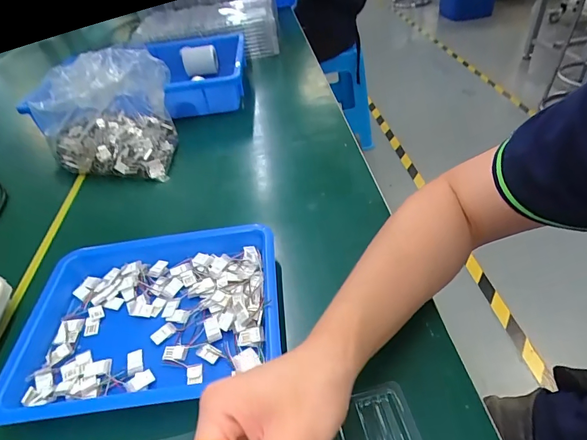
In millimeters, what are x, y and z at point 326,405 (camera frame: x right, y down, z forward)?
(17, 96, 201)

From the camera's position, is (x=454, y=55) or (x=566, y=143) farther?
(x=454, y=55)

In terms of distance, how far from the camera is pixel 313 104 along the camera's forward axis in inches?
25.51

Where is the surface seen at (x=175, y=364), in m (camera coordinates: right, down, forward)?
(-0.094, 0.115, 0.312)

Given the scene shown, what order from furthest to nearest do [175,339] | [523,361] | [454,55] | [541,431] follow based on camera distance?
1. [454,55]
2. [523,361]
3. [541,431]
4. [175,339]

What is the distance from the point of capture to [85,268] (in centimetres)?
39.9

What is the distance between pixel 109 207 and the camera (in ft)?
1.853

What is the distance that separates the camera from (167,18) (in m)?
0.949

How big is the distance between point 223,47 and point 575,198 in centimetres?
69.8

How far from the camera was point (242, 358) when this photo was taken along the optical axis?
0.307m

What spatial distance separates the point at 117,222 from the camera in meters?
0.577

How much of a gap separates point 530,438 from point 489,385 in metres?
0.790

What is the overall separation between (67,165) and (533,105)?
2292 mm

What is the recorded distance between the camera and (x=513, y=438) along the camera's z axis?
15.60 inches

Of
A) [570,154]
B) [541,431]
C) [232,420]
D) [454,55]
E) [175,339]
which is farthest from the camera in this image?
[454,55]

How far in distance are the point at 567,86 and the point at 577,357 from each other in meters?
1.664

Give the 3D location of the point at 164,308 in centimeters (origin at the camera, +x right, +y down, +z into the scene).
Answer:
(-11.6, 8.0, 35.3)

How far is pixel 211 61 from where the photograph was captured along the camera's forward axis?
2.693ft

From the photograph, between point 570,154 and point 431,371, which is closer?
point 570,154

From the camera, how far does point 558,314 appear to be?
0.923 metres

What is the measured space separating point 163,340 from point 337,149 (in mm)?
333

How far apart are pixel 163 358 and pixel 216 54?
666 millimetres
